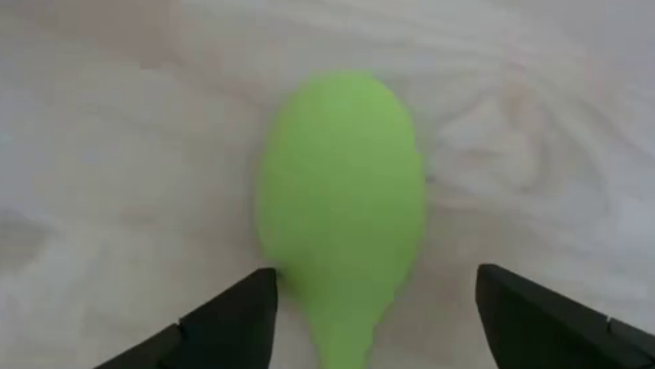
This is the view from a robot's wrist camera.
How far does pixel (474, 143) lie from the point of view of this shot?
Roughly 4.5 in.
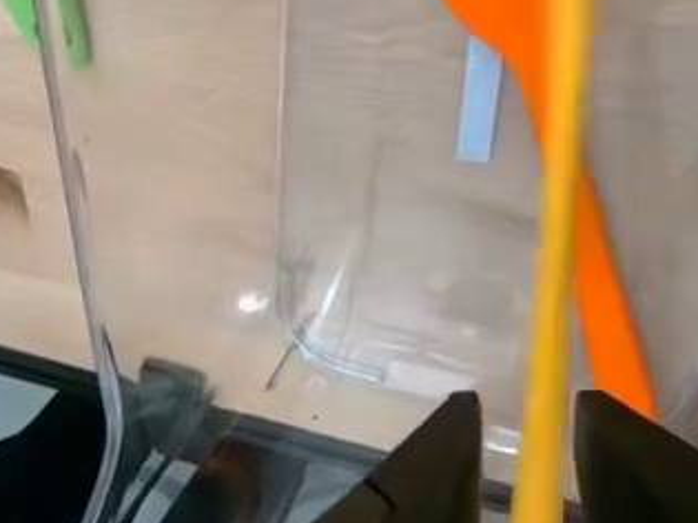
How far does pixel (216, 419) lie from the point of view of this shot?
Roughly 12.3 in.
